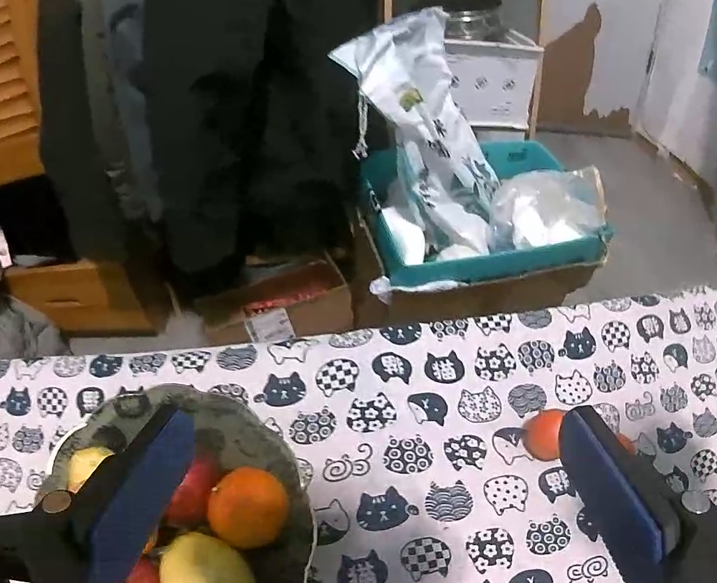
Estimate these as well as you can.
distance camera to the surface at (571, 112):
160.6 cm
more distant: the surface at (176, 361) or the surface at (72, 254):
the surface at (72, 254)
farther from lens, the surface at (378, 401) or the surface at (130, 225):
the surface at (130, 225)
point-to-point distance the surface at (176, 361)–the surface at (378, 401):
20.3 cm
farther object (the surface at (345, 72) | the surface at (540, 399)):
the surface at (345, 72)
